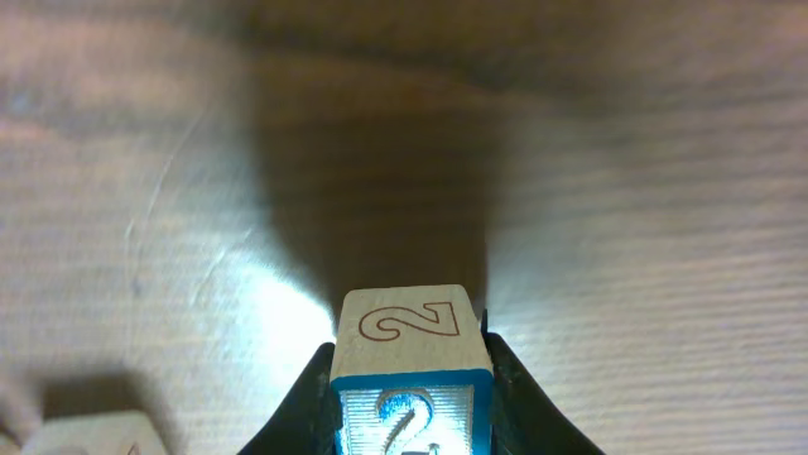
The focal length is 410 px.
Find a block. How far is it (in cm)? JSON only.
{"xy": [116, 434], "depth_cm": 10.8}
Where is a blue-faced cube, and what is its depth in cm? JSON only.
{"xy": [410, 368], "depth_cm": 7.7}
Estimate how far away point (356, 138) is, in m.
0.084
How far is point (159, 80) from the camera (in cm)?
7.8
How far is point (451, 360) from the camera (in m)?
0.079
